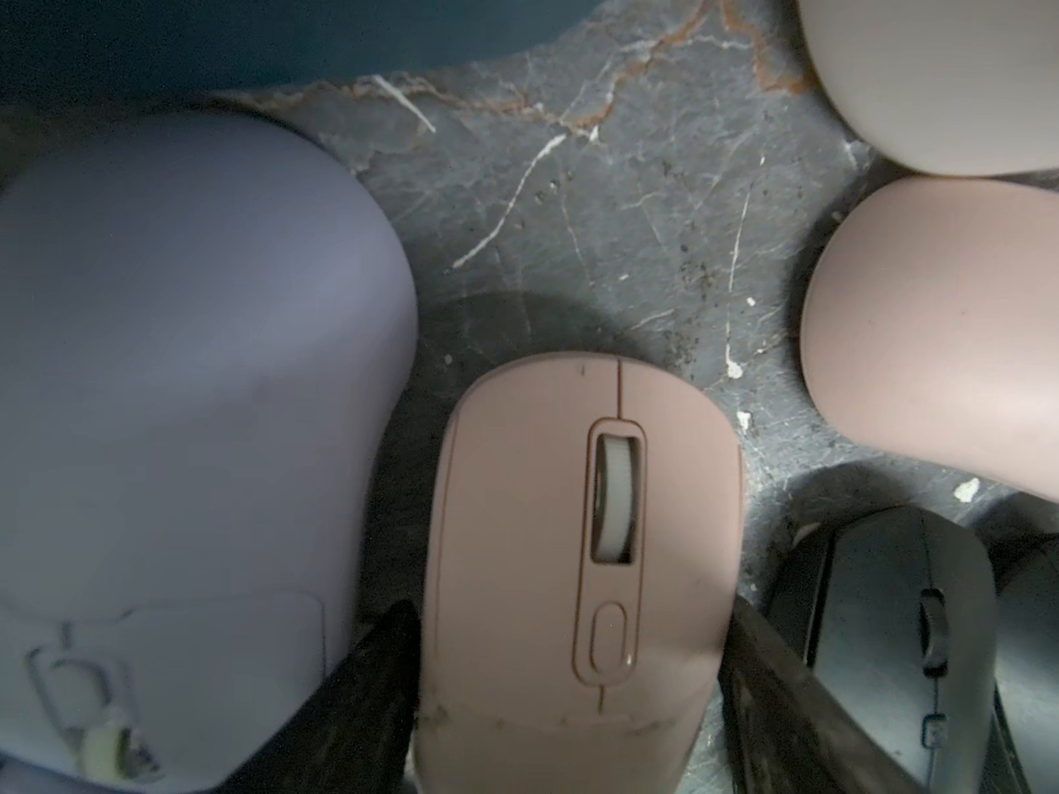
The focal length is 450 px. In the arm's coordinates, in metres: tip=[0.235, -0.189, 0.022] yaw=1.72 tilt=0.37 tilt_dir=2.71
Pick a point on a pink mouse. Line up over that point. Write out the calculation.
Pink mouse: pixel (588, 550)
Going straight down, the gripper lands at: (569, 630)
Offset right in the image ≈ -0.001 m
Offset up in the image ≈ 0.028 m
Image right, in the arm's axes = (cos(yaw), sin(yaw)) = (cos(1.72), sin(1.72)) = (-0.149, 0.989)
Image up, in the arm's axes = (-sin(yaw), cos(yaw)) = (-0.989, -0.149)
Move = offset right × image right + offset up × image up = -0.001 × (-0.149, 0.989) + 0.028 × (-0.989, -0.149) = (-0.028, -0.005) m
Target = tip + move = (0.235, -0.189) + (-0.028, -0.005) = (0.207, -0.194) m
Distance to move = √((-0.028)² + (-0.005)²) = 0.028 m
Lined up before the move (within 0.02 m)? 0.028 ≥ 0.02, so no
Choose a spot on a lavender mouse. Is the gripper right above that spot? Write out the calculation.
Lavender mouse: pixel (140, 378)
Going straight down, the gripper lands at: (569, 630)
Offset right in the image ≈ -0.058 m
Offset up in the image ≈ 0.056 m
Image right, in the arm's axes = (cos(yaw), sin(yaw)) = (cos(1.72), sin(1.72)) = (-0.149, 0.989)
Image up, in the arm's axes = (-sin(yaw), cos(yaw)) = (-0.989, -0.149)
Move = offset right × image right + offset up × image up = -0.058 × (-0.149, 0.989) + 0.056 × (-0.989, -0.149) = (-0.047, -0.066) m
Target = tip + move = (0.235, -0.189) + (-0.047, -0.066) = (0.188, -0.255) m
Distance to move = √((-0.047)² + (-0.066)²) = 0.081 m
Lined up (within 0.02 m)? 0.081 ≥ 0.02, so no
